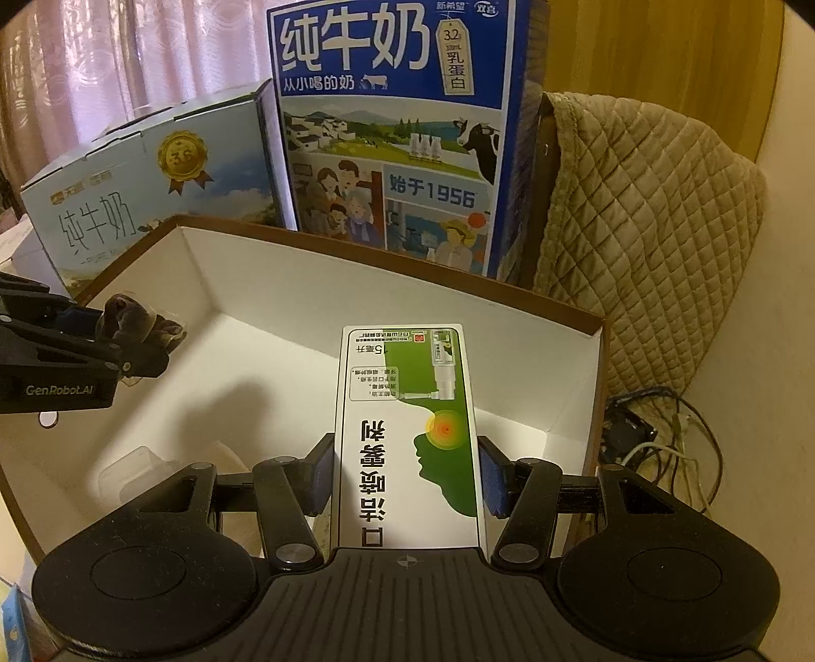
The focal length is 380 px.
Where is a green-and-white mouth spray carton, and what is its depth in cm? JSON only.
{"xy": [408, 433], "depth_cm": 13.0}
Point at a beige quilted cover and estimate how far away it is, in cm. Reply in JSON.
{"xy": [647, 229], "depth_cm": 38.0}
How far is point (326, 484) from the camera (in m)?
0.112
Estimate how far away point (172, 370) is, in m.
0.309
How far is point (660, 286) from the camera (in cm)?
45.5
